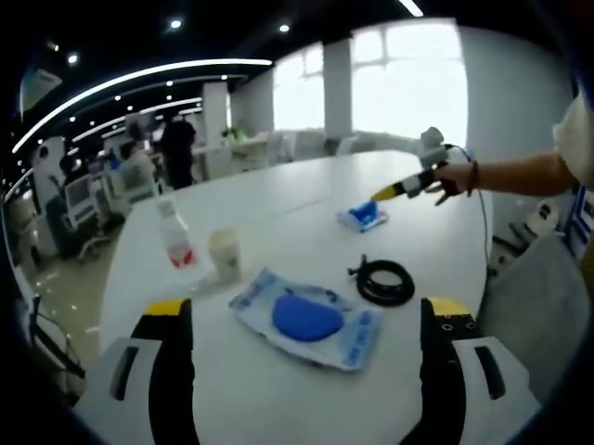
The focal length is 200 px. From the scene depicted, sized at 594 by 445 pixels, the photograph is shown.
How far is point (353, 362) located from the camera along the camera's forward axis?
0.179 m

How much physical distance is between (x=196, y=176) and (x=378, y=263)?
10.404 feet

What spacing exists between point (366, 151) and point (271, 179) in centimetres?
219.9

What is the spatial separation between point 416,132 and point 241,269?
2549mm

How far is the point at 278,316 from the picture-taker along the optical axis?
25.7cm

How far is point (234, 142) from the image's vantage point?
118.31 inches

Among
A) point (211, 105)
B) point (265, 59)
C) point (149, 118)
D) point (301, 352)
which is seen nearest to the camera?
point (301, 352)

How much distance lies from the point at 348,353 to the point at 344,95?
3.270 m

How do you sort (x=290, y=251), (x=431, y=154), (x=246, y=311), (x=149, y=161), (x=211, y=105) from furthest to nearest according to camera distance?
(x=211, y=105), (x=149, y=161), (x=290, y=251), (x=431, y=154), (x=246, y=311)

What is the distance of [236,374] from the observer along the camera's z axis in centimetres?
18.0

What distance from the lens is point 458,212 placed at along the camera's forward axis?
22.52 inches

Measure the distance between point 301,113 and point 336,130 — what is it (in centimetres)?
106.6

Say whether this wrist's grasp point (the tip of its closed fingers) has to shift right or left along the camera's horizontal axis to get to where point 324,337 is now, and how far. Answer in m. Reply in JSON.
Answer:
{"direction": "right", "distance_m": 0.028}

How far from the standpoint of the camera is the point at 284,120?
405.5 centimetres

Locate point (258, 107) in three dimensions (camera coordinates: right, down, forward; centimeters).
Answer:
(-125.9, -297.5, 462.5)

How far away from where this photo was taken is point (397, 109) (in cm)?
211.5

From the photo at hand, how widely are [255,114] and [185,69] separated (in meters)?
2.447

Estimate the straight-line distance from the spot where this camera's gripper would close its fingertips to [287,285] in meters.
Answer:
0.207

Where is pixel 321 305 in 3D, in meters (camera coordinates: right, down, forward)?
(0.025, 0.133, 0.276)

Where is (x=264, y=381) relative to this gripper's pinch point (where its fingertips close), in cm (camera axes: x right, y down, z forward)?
(-4.7, 15.1, 5.1)

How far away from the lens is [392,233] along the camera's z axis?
477mm

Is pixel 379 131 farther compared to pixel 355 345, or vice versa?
pixel 379 131

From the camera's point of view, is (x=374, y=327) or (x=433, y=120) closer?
(x=374, y=327)

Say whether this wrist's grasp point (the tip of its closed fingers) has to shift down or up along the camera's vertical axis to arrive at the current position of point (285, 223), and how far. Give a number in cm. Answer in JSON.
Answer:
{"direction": "up", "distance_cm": 3.3}

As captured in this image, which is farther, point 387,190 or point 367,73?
point 367,73

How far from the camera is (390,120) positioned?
7.441ft

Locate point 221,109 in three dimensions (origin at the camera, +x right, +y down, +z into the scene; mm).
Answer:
(-2385, -3060, 4647)
